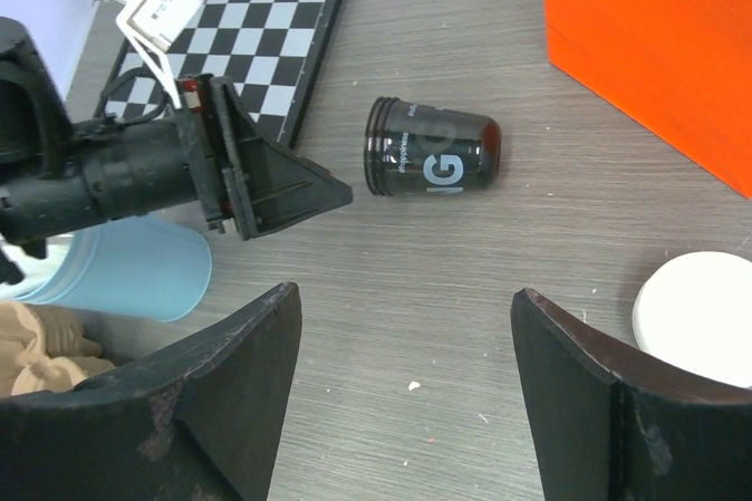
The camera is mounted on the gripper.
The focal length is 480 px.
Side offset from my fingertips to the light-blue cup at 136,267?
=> 24.9 centimeters to the left.
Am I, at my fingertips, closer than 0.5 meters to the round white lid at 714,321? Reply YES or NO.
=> YES
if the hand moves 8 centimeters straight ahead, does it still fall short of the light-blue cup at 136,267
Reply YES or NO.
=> YES
